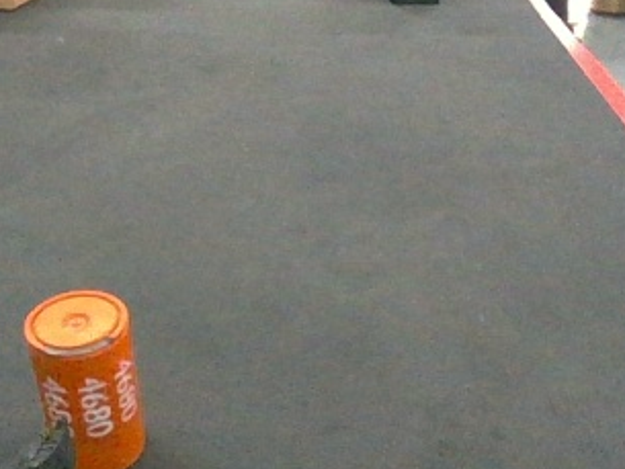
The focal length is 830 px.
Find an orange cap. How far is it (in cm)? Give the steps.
Pixel: (89, 381)
Endpoints: (40, 397), (136, 374)
Size in pixels = √((136 - 40)² + (397 - 374)²) = 99 px
Real size ≈ 4.3 cm
Depth = focal length · real size / size in pixels = 830 · 4.3 / 99 = 36.1 cm
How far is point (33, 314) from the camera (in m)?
0.371
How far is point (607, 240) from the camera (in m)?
0.621
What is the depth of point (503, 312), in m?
0.529
